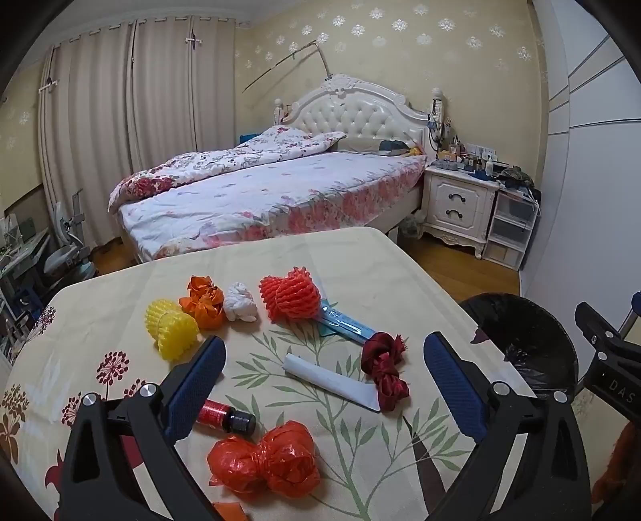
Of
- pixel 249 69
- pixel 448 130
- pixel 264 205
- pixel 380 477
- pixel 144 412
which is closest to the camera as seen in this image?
pixel 144 412

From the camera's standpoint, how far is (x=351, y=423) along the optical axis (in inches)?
6.58

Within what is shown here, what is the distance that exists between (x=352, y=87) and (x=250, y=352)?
7.805 ft

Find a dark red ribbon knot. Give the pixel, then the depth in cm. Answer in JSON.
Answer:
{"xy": [385, 371], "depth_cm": 18.6}

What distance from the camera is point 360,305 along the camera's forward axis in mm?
288

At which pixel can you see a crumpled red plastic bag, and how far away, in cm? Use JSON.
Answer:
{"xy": [267, 461], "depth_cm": 11.6}

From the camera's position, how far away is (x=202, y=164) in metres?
1.484

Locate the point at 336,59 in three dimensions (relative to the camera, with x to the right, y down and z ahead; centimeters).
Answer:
(12.1, -208.9, 177.9)

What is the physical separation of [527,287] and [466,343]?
53.04 inches

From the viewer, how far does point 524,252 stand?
4.248ft

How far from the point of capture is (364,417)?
0.171m

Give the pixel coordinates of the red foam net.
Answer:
(291, 297)

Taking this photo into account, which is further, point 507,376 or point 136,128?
point 136,128

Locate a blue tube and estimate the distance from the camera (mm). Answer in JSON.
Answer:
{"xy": [349, 325], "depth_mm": 247}

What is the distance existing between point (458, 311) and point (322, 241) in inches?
9.89

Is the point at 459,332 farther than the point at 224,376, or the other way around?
the point at 459,332

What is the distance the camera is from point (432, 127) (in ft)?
5.168

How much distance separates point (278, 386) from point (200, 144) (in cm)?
304.6

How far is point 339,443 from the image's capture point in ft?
0.506

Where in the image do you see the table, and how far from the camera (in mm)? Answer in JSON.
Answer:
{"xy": [381, 261], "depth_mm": 367}

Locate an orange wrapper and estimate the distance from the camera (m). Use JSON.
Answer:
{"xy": [204, 301], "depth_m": 0.247}

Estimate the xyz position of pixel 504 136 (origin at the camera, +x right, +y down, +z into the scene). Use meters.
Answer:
(1.403, -1.032, 1.313)

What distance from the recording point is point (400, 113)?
1.696m
